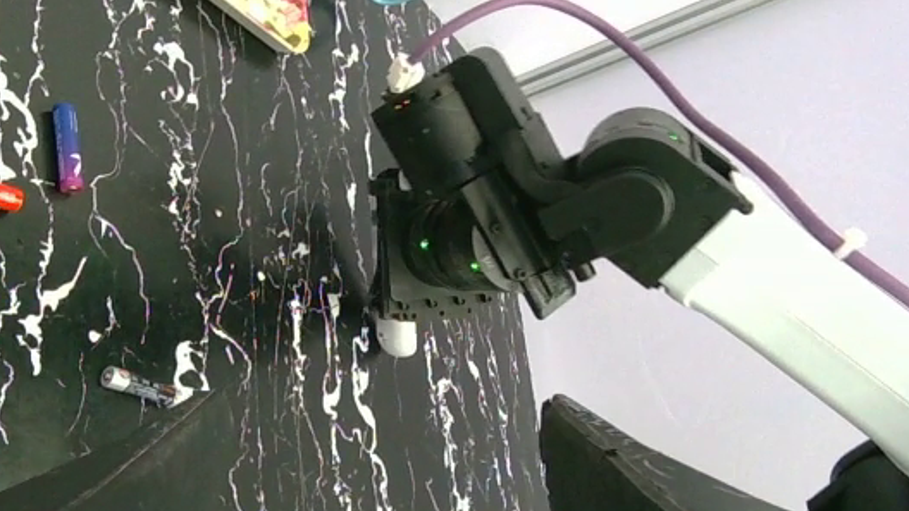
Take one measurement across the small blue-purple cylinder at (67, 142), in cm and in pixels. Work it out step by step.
True size ≈ 4.4 cm
Endpoints: (65, 103), (71, 191)
Size in the image = √((71 - 65)² + (191 - 103)²) = 88 px
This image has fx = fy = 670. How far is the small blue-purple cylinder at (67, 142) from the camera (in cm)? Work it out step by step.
Distance = focal length × true size / size in the image = 670 × 4.4 / 88 = 33.5 cm
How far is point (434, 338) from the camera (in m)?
0.639
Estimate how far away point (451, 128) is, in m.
0.323
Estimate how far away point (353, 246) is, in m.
0.546
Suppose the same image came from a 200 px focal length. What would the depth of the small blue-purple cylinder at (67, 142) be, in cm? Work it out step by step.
Distance = focal length × true size / size in the image = 200 × 4.4 / 88 = 10.0 cm
